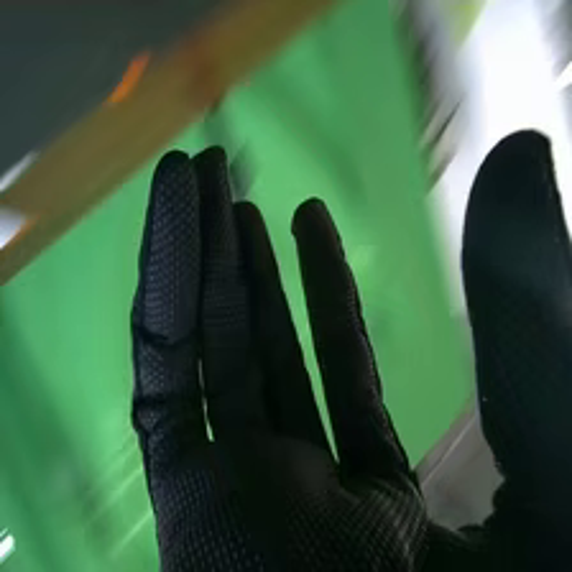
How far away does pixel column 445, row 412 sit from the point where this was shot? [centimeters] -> 134.0
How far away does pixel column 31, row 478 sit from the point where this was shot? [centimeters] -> 102.7
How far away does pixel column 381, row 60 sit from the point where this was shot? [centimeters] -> 123.8
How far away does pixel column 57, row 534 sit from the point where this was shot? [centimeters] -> 104.6
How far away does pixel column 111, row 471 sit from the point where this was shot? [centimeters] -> 109.3
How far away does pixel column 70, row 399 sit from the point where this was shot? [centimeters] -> 107.1
